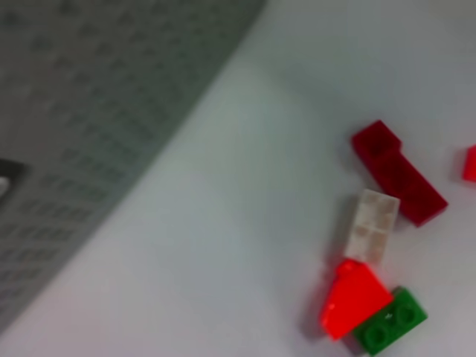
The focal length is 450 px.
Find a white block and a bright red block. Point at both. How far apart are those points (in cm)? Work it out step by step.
White block: pixel (377, 208), depth ≈ 20.4 cm
Bright red block: pixel (470, 166), depth ≈ 20.7 cm
Difference across the image ≈ 4.6 cm
Depth difference = 20.7 − 20.4 = 0.3 cm
Total distance = √(difference across the image² + depth difference²) = √(4.6² + 0.3²) = 4.6 cm
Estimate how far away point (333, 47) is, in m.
0.22
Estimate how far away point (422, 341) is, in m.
0.21
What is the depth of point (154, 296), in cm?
21.7
